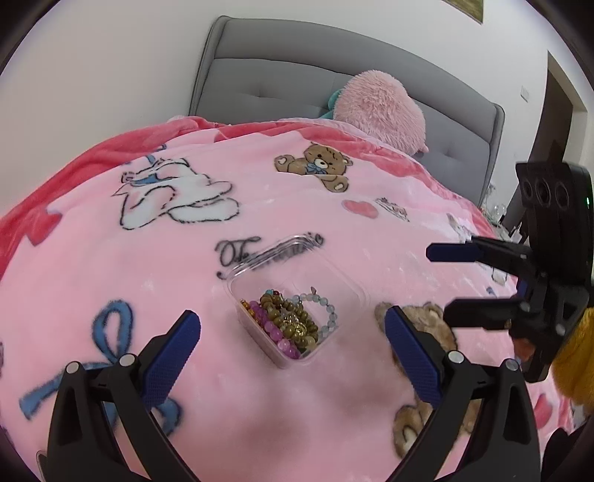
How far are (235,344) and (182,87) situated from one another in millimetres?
1067

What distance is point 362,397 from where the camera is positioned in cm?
17.7

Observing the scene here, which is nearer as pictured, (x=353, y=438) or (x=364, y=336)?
(x=353, y=438)

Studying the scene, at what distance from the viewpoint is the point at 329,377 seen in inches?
7.51

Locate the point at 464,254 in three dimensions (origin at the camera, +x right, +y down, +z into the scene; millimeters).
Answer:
(155, 5, 164)

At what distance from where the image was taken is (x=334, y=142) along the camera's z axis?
62.2 centimetres

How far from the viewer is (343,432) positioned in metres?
0.145

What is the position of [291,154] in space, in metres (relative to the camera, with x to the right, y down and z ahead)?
(-0.006, -0.249, 0.563)

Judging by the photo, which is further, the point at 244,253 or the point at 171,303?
the point at 244,253

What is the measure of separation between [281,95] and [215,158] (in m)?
0.576

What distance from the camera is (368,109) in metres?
0.669

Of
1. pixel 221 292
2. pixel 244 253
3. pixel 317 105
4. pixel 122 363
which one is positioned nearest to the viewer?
pixel 122 363

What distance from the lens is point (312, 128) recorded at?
2.012ft

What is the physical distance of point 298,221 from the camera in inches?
13.97

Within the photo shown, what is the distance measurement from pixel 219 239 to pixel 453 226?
61.8 centimetres

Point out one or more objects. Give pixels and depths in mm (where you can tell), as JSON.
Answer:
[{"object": "grey headboard", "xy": [267, 78], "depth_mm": 772}, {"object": "fluffy pink pillow", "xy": [382, 111], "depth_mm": 671}, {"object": "pink printed blanket", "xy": [111, 267], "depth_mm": 197}, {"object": "clear plastic box", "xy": [347, 281]}]

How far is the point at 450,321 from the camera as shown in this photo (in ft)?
0.337

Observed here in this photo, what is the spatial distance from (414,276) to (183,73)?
1111 millimetres
